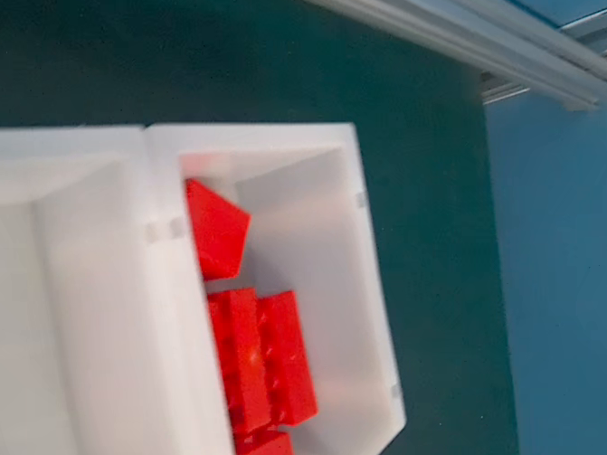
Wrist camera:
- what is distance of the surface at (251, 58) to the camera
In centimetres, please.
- I'd estimate 34.7 centimetres.
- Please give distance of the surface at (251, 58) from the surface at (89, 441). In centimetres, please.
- It comes to 21.0 centimetres.
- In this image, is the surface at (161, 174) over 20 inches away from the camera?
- no
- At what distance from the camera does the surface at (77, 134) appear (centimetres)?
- 19.1 centimetres or so.
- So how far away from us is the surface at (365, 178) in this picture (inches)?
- It's about 16.3 inches away.
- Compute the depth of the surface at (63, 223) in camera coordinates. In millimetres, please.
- It's 232 millimetres away.
